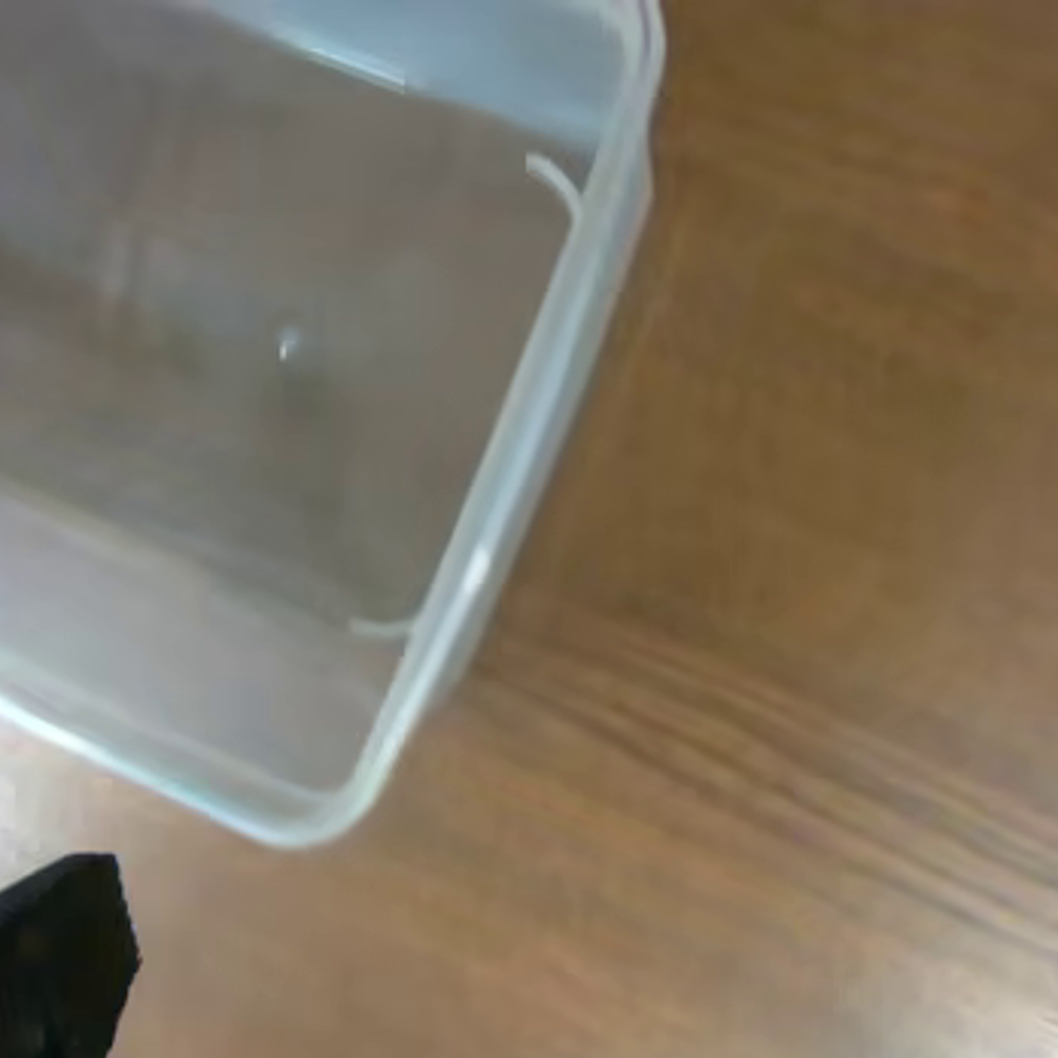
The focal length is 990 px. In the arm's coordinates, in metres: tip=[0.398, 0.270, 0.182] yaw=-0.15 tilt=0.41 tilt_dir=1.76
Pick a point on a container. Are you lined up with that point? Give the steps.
Container: pixel (123, 278)
Spot straight below the gripper: (689, 638)
Offset right in the picture ≈ -0.175 m
Offset up in the picture ≈ 0.108 m
Picture right, in the arm's axes = (cos(yaw), sin(yaw)) = (cos(-0.15), sin(-0.15)) = (0.989, -0.149)
Picture up, in the arm's axes = (-sin(yaw), cos(yaw)) = (0.149, 0.989)
Move = offset right × picture right + offset up × picture up = -0.175 × (0.989, -0.149) + 0.108 × (0.149, 0.989) = (-0.157, 0.133) m
Target = tip + move = (0.398, 0.270) + (-0.157, 0.133) = (0.241, 0.403) m
Length of the move = √((-0.157)² + 0.133²) = 0.206 m
Lined up (within 0.02 m)? 0.206 ≥ 0.02, so no
